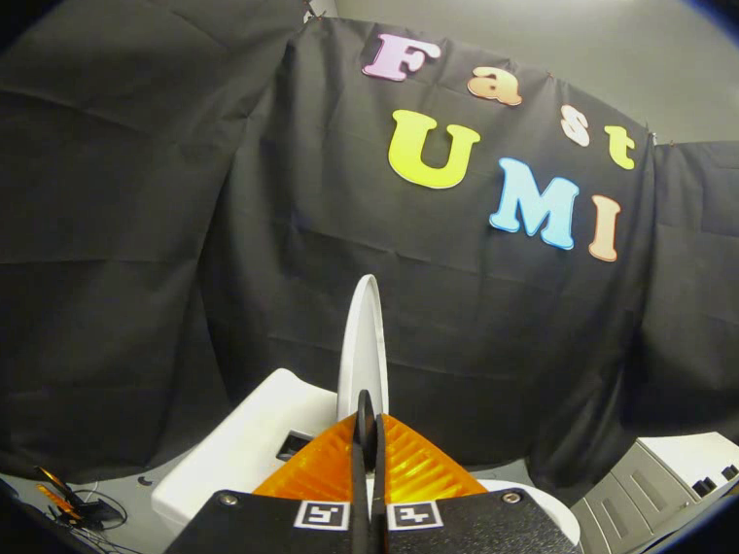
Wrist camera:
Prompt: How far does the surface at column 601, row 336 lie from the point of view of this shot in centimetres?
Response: 106.9

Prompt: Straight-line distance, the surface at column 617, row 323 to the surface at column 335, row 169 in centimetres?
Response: 133.3

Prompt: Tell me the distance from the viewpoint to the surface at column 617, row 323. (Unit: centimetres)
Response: 105.2

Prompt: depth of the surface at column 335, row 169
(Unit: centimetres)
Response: 98.0

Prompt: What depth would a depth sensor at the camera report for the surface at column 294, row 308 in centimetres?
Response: 97.6

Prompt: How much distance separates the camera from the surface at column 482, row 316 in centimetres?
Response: 102.3

